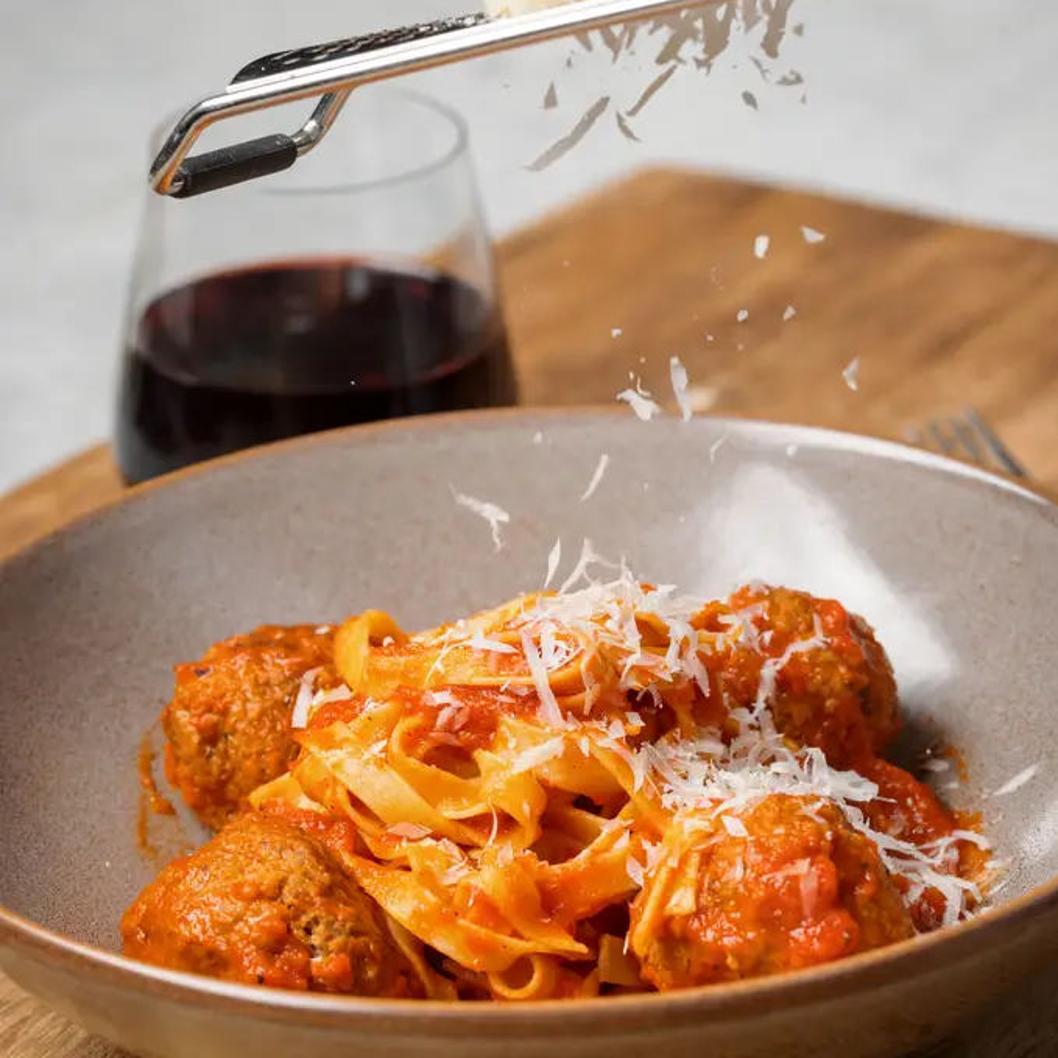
Which of these is closer to the viewer: the red wine seen at column 303, row 359 or the pasta dish seen at column 552, row 800? Format: JSON
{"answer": "pasta dish"}

How big is the glass rim seen at column 366, row 183 along its longest side? Measure in cm. Format: JSON
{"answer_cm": 7.2}

How long would the meatball seen at column 265, row 916 be if I held it up to a ruler? Measure in cm. Format: JSON
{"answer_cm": 4.4}

Is the breadth of the stemless wine glass seen at column 315, row 295 smaller than 7 cm? Format: JSON
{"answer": false}

